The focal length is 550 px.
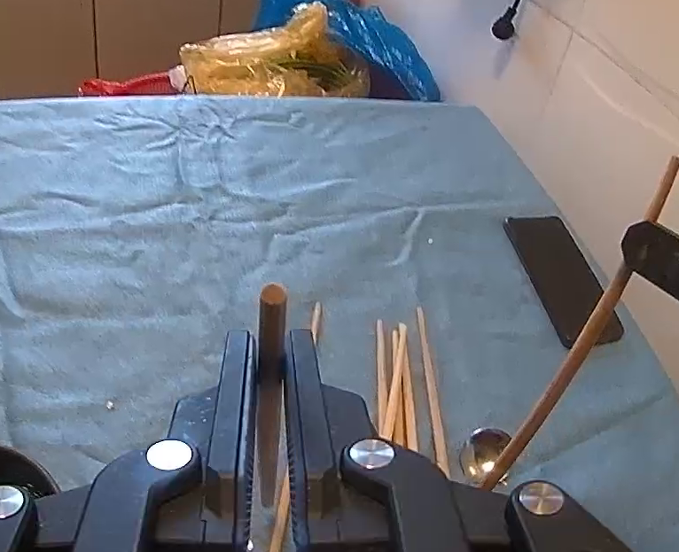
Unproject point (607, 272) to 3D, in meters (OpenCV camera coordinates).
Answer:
(0.358, 0.005, 0.665)

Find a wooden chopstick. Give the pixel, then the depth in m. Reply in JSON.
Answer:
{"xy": [270, 316], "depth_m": 0.126}

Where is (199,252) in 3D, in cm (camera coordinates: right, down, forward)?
(-11.8, -1.8, 44.8)

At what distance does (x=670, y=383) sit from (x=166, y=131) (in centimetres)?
58.3

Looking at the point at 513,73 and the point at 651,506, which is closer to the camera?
the point at 651,506

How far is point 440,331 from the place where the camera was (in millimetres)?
447

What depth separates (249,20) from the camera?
144.5 cm

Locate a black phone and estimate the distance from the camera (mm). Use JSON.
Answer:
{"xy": [564, 276], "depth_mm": 515}

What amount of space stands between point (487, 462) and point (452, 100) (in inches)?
30.65

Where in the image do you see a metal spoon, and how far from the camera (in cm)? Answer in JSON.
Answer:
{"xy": [483, 448], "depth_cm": 36.3}

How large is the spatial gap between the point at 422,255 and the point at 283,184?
153mm

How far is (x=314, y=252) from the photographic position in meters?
0.477

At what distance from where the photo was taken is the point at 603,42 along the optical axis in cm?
60.4

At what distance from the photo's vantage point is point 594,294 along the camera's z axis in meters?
0.504

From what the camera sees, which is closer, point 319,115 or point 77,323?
point 77,323

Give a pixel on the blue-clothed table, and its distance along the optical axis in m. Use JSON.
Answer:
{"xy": [142, 252], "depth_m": 0.433}

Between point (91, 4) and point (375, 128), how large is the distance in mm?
1107

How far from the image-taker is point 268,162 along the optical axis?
550mm

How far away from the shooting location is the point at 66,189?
1.513 feet

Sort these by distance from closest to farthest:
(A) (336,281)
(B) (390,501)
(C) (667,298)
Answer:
(B) (390,501), (A) (336,281), (C) (667,298)

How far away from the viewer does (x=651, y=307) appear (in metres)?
0.595
